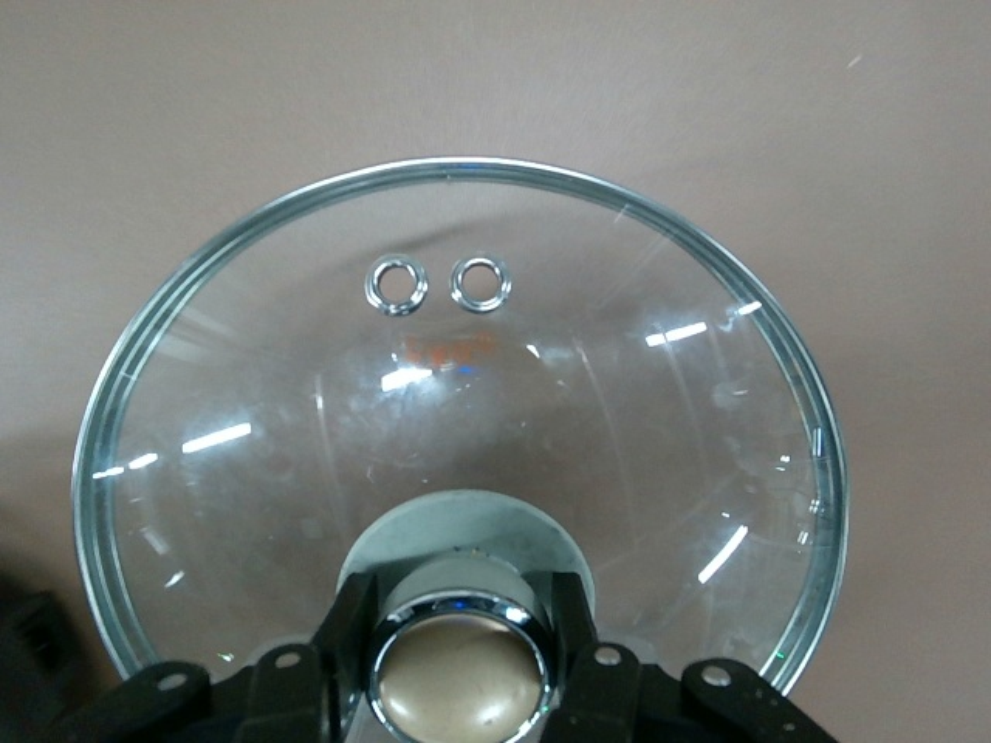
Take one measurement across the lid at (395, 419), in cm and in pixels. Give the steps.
Real span ≈ 22.2 cm
Opposite edges: (87, 414), (836, 428)
Apparent span = √((836 - 87)² + (428 - 414)²) = 749 px
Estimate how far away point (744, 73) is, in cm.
24.4
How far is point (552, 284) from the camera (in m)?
0.25
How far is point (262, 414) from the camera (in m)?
0.25
